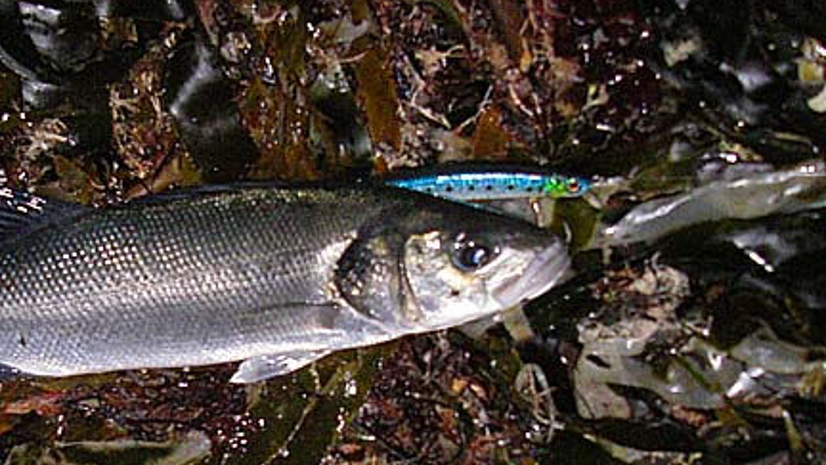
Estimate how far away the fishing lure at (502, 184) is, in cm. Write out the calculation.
Endpoints: (386, 182), (594, 183)
Real size: about 12.3 cm
Size in pixels = sqrt((594 - 386)^2 + (183 - 182)^2) = 208 px
Focal length: about 1260 px
Depth = focal length * real size / size in pixels = 1260 * 12.3 / 208 = 74.5 cm
